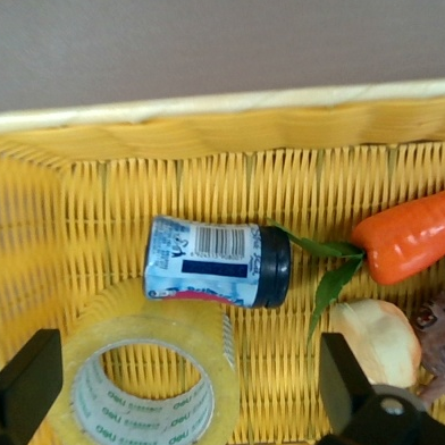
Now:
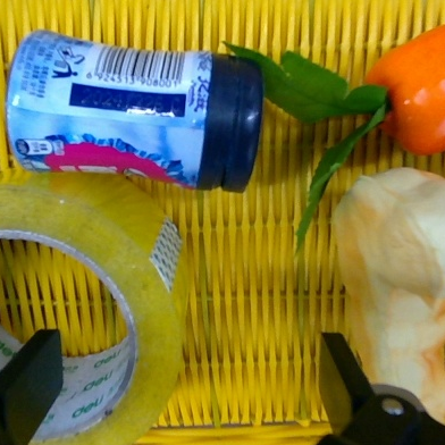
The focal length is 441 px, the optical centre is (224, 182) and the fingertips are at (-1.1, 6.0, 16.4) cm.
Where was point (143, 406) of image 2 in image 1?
[216, 439]
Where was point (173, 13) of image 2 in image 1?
[230, 188]
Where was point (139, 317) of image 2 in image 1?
[216, 386]
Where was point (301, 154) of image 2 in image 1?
[310, 270]
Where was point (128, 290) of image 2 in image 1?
[210, 371]
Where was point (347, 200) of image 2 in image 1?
[339, 317]
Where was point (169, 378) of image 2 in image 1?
[232, 421]
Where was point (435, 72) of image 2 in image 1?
[391, 241]
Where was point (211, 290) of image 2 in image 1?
[249, 355]
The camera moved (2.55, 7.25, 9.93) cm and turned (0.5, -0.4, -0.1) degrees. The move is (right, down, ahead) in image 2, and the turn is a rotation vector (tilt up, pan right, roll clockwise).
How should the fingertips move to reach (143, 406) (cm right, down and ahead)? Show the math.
In image 1: (216, 439)
Lens distortion: small
Corrected for the turn = (216, 439) rotated by (-0.5, 0.4, 0.1) degrees = (219, 444)
Disparity in x = 219 - 143 = 76 px
Pixels from centre = 219 - 224 = -5 px
Depth = (focal length × move right - pixels from centre × move ahead) / disparity = (441 × 2.55 - (-5) × 9.93) / 76 = (1124.55 - (-49.65)) / 76 = 1174.2 / 76 = 15.5 cm
Right of the camera = (x - centre x) × depth / focal length = (143 - 224) × 15.5 / 441 = -2.8 cm
Down from the camera = (y - centre y) × depth / focal length = (406 - 182) × 15.5 / 441 = 7.9 cm
Offset = (right, down, depth) - fingertips = (-2.8, 7.9, 15.5) - (-1.1, 6.0, 16.4) = (-1.7, 1.9, -0.9) cm
If I closed now, would that point be between the fingertips? no
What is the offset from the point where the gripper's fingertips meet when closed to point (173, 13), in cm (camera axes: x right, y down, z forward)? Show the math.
In image 1: (230, 188)
Lens distortion: small
Corrected for the turn = (230, 188) rotated by (-0.5, 0.4, 0.1) degrees = (233, 192)
Disparity in y = 192 - 13 = 179 px
Pixels from centre = 192 - 182 = 10 px
Depth = (focal length × move down - pixels from centre × move ahead) / disparity = (441 × 7.25 - 10 × 9.93) / 179 = (3197.25 - 99.3) / 179 = 3097.95 / 179 = 17.3 cm
Right of the camera = (x - centre x) × depth / focal length = (173 - 224) × 17.3 / 441 = -2.0 cm
Down from the camera = (y - centre y) × depth / focal length = (13 - 182) × 17.3 / 441 = -6.6 cm
Offset = (right, down, depth) - fingertips = (-2.0, -6.6, 17.3) - (-1.1, 6.0, 16.4) = (-0.9, -12.6, 0.9) cm
If I closed now, would that point be between the fingertips? no
